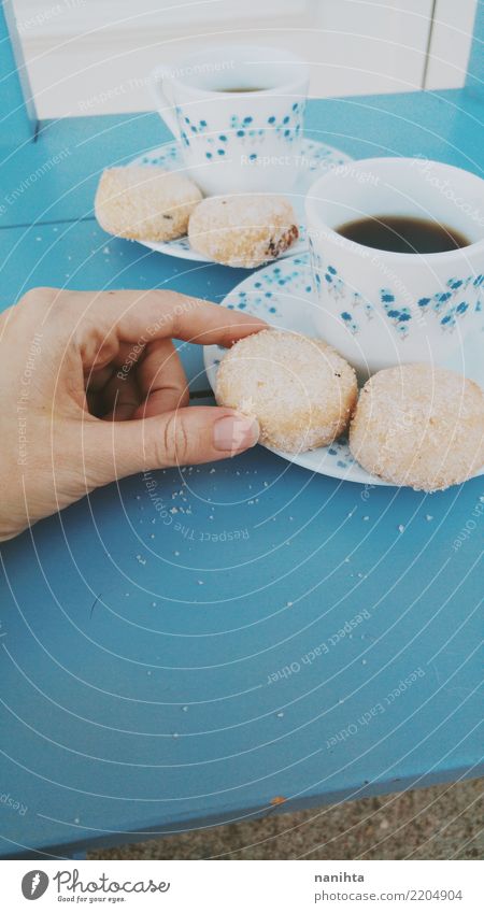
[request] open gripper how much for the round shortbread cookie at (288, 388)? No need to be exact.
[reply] 5 centimeters
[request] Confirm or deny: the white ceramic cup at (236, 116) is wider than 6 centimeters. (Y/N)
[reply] Y
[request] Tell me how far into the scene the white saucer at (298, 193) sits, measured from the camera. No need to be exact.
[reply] 57 centimeters
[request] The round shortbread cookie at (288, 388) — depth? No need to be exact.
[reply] 41 centimeters
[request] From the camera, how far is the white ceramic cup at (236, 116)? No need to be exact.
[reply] 51 centimeters
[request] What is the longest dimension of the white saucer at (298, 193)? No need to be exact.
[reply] 13 centimeters
